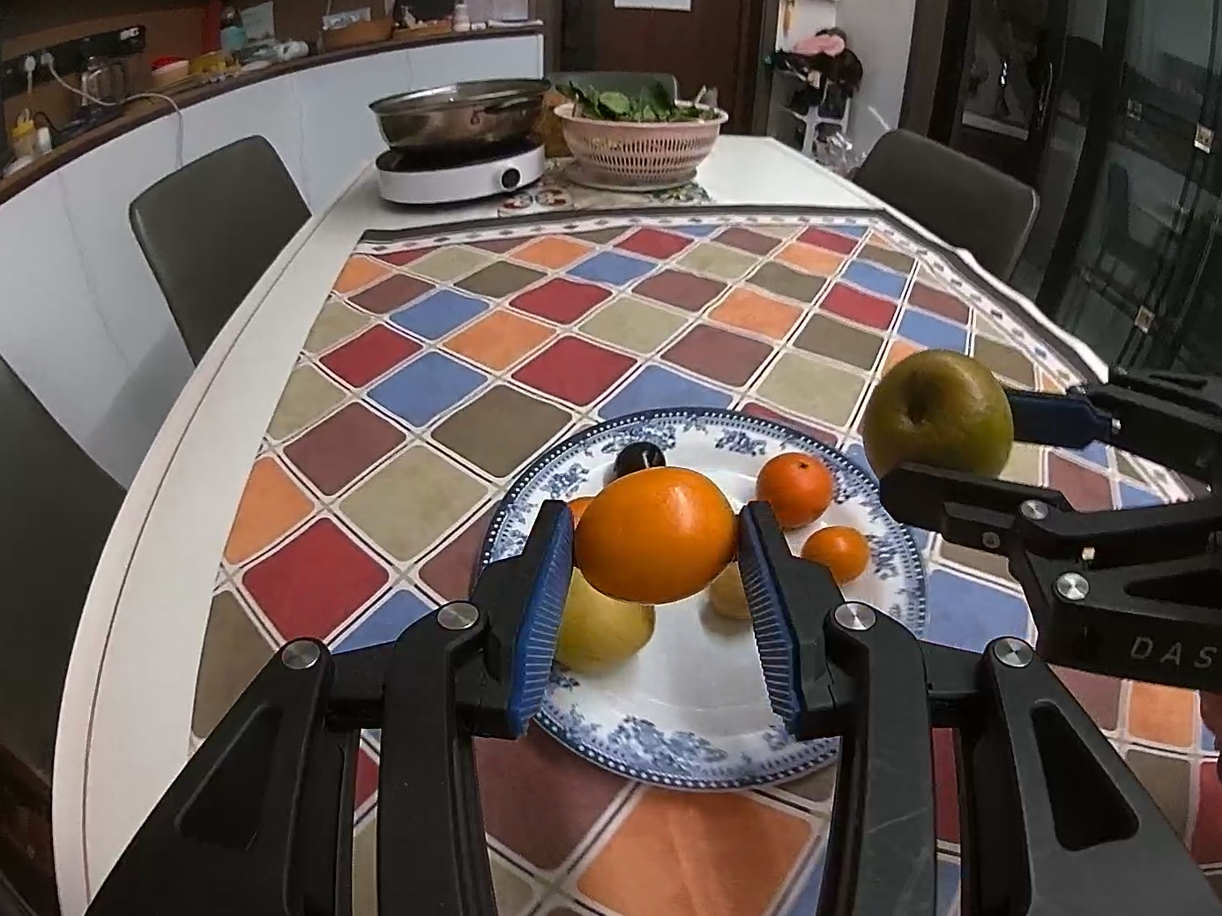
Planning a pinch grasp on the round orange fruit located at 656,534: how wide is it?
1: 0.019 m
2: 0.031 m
2
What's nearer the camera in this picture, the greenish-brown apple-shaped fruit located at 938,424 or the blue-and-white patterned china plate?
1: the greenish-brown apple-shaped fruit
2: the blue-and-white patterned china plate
1
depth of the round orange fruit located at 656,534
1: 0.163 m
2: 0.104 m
2
